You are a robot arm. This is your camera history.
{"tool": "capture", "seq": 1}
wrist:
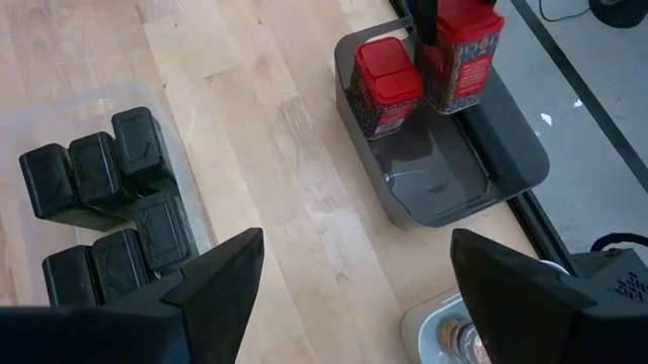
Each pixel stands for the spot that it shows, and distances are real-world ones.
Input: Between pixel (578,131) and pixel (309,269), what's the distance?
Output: 1.498 meters
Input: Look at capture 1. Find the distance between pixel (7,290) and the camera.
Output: 0.303 meters
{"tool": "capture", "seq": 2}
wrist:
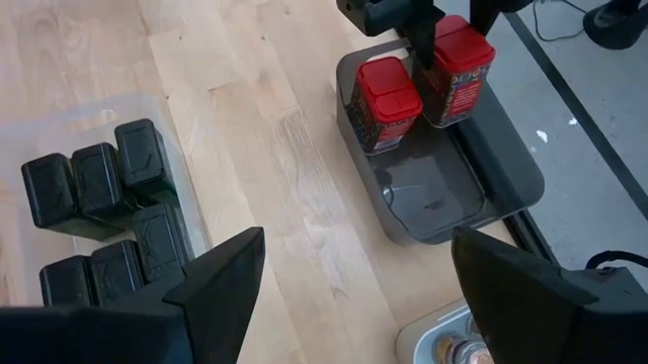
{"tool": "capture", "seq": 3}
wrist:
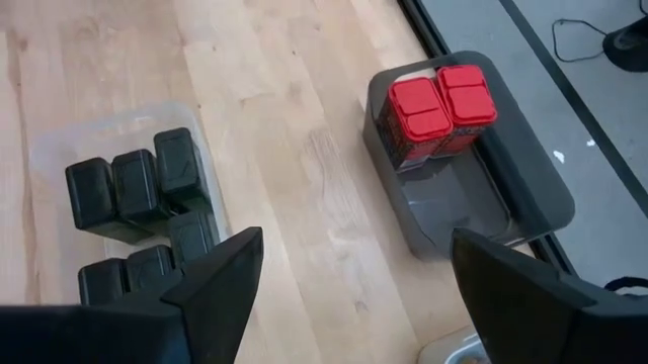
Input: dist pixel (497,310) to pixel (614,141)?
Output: 1.795 meters
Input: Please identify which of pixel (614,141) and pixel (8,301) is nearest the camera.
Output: pixel (8,301)
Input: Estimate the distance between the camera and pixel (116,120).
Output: 0.375 meters
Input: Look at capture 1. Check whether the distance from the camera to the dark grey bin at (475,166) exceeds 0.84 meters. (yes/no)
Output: no
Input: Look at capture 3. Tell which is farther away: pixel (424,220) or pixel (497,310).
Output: pixel (424,220)
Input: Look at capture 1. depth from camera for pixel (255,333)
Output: 0.307 meters
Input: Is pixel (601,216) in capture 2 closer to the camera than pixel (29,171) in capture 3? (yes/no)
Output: no
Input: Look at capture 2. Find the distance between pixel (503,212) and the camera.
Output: 0.326 meters
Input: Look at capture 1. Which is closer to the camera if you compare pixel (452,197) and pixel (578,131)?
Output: pixel (452,197)
